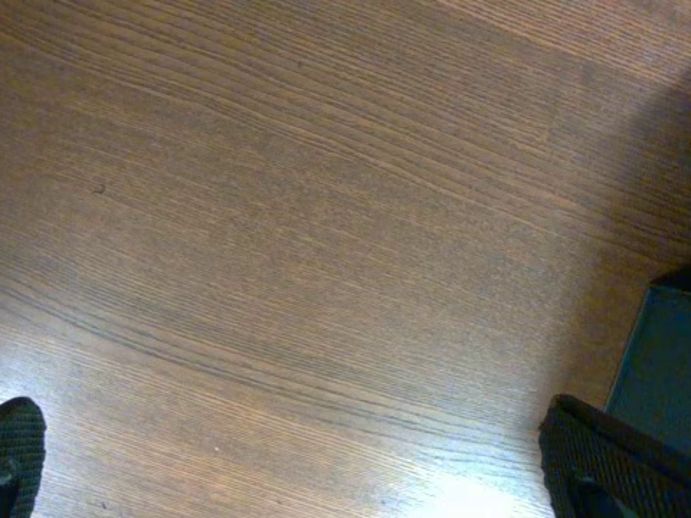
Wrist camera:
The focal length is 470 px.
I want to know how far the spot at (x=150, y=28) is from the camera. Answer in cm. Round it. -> 28 cm
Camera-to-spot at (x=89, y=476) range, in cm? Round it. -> 31 cm
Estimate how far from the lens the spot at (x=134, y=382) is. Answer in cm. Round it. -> 31 cm
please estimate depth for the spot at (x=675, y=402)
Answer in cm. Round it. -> 28 cm
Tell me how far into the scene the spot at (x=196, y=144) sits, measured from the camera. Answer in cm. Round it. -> 29 cm
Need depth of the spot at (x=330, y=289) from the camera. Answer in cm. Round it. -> 31 cm
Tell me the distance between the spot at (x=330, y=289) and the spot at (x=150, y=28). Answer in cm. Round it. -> 20 cm
